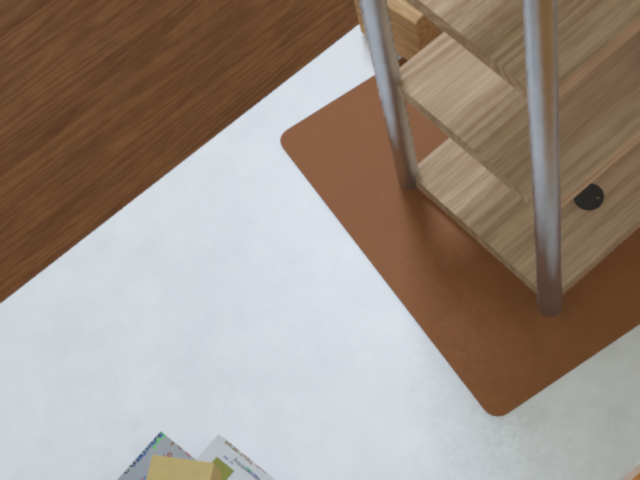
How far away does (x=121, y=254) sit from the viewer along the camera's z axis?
4.153 ft

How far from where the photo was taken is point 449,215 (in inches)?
48.22

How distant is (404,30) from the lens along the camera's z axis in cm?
127.1

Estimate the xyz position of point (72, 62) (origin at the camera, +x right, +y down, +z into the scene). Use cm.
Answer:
(-26.9, -19.3, 147.2)

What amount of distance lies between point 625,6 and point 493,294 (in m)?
0.338

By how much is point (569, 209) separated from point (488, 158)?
0.549 feet

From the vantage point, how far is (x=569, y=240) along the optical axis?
1179mm

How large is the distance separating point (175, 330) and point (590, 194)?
0.388 m

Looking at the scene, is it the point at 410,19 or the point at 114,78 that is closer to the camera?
the point at 410,19

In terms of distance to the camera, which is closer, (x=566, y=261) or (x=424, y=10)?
(x=424, y=10)

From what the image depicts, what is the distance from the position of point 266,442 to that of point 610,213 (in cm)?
35.9

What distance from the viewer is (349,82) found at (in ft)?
4.323

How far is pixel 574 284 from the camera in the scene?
1174 mm

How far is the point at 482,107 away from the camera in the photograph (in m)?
1.080

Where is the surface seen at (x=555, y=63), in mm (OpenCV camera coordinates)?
(148, -111, 850)

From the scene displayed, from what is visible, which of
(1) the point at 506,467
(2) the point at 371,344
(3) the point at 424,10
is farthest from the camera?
(2) the point at 371,344

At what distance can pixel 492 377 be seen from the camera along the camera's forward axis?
1.145m
